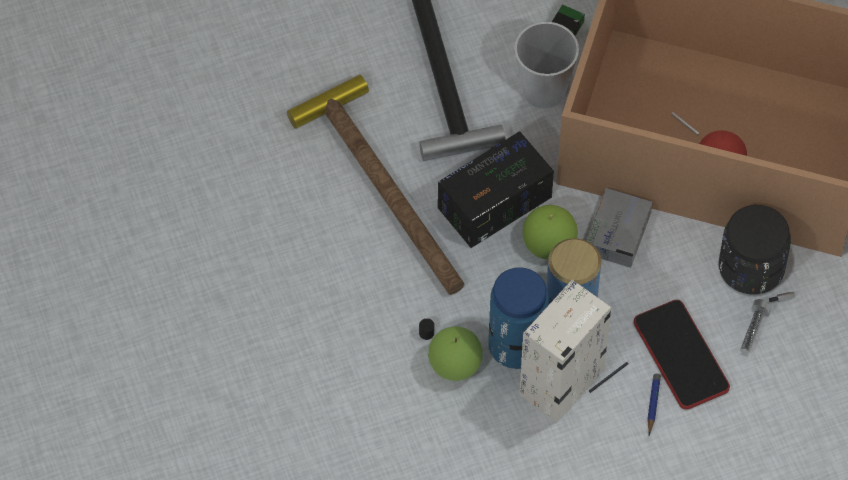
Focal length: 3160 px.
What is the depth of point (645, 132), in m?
3.958
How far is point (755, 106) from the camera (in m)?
4.174
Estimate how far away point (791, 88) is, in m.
4.188
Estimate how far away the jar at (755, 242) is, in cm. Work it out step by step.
True size ≈ 11.7 cm
Endpoints: (746, 293), (763, 205)
Apparent size = sqrt((763 - 746)^2 + (293 - 205)^2) = 90 px
Depth = focal length * true size / apparent size = 3160 * 11.7 / 90 = 410.8 cm
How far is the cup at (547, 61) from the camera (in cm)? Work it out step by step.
True size ≈ 11.4 cm
Endpoints: (547, 22), (547, 107)
Apparent size = 107 - 22 = 85 px
Depth = focal length * true size / apparent size = 3160 * 11.4 / 85 = 423.8 cm
